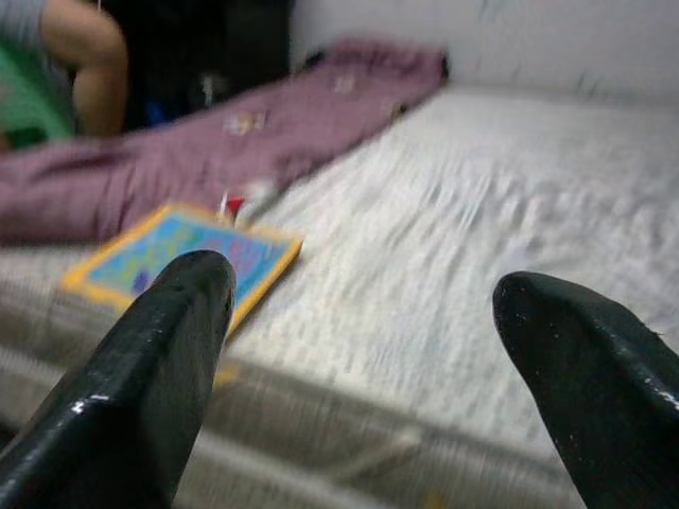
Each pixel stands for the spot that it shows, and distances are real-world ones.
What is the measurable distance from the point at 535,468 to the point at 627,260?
31.9 cm

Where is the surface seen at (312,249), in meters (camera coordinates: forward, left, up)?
(0.499, 0.032, 0.008)

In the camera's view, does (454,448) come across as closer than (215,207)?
Yes

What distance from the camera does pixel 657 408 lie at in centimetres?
5.7

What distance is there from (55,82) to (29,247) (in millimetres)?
873

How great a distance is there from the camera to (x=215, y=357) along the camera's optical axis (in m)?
0.093

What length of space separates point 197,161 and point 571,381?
67.4cm

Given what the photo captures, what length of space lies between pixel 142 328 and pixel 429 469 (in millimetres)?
270

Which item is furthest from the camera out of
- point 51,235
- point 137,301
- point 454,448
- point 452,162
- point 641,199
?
point 452,162

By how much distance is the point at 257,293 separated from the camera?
1.339ft

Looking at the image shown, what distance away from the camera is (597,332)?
68 millimetres

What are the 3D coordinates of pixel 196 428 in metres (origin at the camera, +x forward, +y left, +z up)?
(0.084, 0.028, -0.033)

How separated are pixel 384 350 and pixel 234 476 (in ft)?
0.523

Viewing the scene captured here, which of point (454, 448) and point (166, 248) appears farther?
point (166, 248)

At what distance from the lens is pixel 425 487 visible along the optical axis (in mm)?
285

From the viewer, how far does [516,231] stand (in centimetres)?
54.1

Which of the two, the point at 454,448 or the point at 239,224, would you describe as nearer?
the point at 454,448

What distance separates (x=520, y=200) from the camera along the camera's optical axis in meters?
0.622

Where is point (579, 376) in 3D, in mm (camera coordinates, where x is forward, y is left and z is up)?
(71, -40, -20)

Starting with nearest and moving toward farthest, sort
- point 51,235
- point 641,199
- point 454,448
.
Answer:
point 454,448 → point 51,235 → point 641,199

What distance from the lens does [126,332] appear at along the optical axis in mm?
64

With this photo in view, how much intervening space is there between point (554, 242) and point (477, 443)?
1.050 feet

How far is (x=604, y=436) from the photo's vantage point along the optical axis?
6.6 cm
